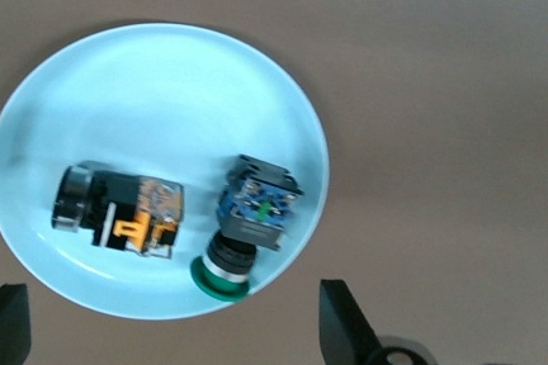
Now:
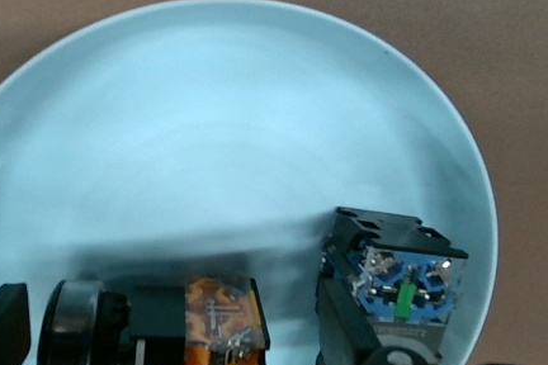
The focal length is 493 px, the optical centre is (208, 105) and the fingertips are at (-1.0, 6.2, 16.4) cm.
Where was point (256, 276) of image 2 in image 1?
[184, 184]
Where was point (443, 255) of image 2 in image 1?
[290, 191]
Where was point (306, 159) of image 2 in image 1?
[227, 122]
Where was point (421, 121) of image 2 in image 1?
[298, 114]
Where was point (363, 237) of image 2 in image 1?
[247, 173]
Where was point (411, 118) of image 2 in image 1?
[293, 111]
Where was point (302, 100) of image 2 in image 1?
[230, 89]
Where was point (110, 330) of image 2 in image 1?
[96, 196]
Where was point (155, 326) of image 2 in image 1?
[120, 197]
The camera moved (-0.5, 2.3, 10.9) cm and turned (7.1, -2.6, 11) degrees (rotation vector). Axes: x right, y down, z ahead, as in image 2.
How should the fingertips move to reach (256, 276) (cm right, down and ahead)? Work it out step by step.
In image 1: (184, 184)
Lens distortion: small
Corrected for the turn = (184, 184) rotated by (-7.1, 2.6, -11) degrees = (228, 249)
Disparity in x = 228 - 256 = -28 px
Pixels from centre = 228 - 208 = 20 px
Depth = (focal length * move right - pixels from centre * move ahead) / disparity = (493 * (-0.5) - 20 * 10.9) / (-28) = (-246.5 - 218) / (-28) = -464.5 / (-28) = 16.6 cm
Right of the camera = (x - centre x) * depth / focal length = (256 - 208) * 16.6 / 493 = 1.6 cm
Down from the camera = (y - centre y) * depth / focal length = (276 - 105) * 16.6 / 493 = 5.8 cm
From the fingertips = (right, down, depth) - fingertips = (1.6, 5.8, 16.6) - (-1.0, 6.2, 16.4) = (2.6, -0.4, 0.2) cm
Between the fingers? maybe
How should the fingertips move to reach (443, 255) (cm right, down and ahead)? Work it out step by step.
In image 1: (290, 191)
Lens distortion: small
Corrected for the turn = (290, 191) rotated by (-7.1, 2.6, -11) degrees = (337, 236)
Disparity in x = 337 - 443 = -106 px
Pixels from centre = 337 - 208 = 129 px
Depth = (focal length * move right - pixels from centre * move ahead) / disparity = (493 * (-0.5) - 129 * 10.9) / (-106) = (-246.5 - 1406.1) / (-106) = -1652.6 / (-106) = 15.6 cm
Right of the camera = (x - centre x) * depth / focal length = (443 - 208) * 15.6 / 493 = 7.4 cm
Down from the camera = (y - centre y) * depth / focal length = (255 - 105) * 15.6 / 493 = 4.7 cm
From the fingertips = (right, down, depth) - fingertips = (7.4, 4.7, 15.6) - (-1.0, 6.2, 16.4) = (8.4, -1.5, -0.8) cm
Between the fingers? no
